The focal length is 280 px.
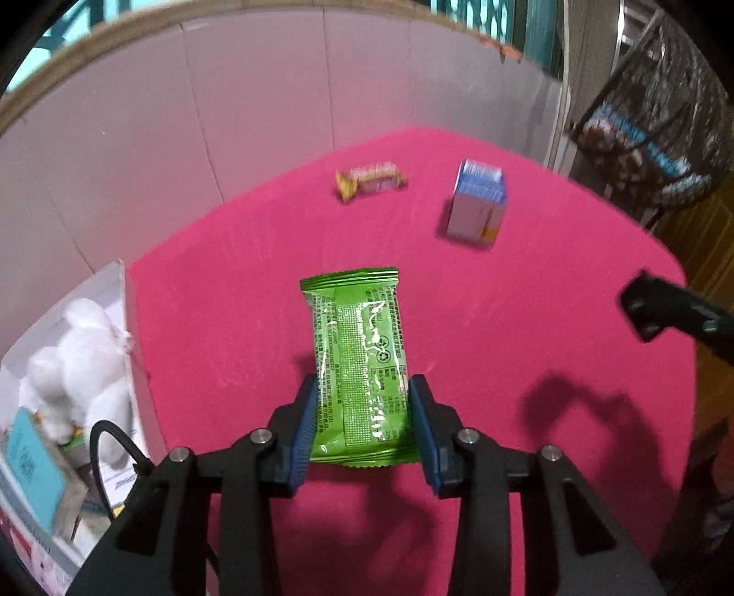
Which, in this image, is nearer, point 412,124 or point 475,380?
point 475,380

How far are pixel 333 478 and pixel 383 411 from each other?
6.6 cm

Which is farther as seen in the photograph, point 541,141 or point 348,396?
point 541,141

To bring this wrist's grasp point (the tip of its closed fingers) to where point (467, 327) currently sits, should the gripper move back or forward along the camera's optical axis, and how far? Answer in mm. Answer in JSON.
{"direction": "forward", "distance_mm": 62}

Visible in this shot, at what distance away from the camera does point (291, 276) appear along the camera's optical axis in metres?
0.226

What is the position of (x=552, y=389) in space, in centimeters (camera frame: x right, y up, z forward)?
(13.0, -5.6, 15.8)

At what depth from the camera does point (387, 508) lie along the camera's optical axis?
122mm

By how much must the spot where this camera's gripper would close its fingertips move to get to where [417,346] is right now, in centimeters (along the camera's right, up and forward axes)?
(3.5, 1.0, 5.4)

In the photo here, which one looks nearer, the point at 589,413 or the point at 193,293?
the point at 589,413

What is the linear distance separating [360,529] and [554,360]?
172 millimetres

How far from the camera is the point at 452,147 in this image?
41.8 cm

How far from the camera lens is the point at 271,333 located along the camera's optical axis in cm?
19.2

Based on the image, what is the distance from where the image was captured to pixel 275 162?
339 millimetres

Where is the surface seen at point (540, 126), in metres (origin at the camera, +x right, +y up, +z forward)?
(1.002, 1.037, 1.124)

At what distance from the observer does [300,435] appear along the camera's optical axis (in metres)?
0.079

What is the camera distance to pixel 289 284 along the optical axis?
221 millimetres

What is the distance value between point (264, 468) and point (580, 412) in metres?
0.197

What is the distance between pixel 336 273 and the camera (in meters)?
0.133

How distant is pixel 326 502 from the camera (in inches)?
4.89

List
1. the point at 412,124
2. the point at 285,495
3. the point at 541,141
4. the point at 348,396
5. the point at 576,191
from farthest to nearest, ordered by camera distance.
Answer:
the point at 541,141
the point at 412,124
the point at 576,191
the point at 348,396
the point at 285,495

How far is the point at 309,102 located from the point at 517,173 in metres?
0.332

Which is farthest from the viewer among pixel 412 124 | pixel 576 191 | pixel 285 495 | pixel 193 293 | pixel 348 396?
pixel 412 124

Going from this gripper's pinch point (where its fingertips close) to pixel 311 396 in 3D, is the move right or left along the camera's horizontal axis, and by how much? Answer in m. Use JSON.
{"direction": "left", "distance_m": 0.019}

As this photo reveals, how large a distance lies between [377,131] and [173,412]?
0.506 metres

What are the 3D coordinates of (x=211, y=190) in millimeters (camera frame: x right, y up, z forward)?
(-193, 149, 295)

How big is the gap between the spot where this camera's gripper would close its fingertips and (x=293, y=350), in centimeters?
7.1

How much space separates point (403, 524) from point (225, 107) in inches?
16.38
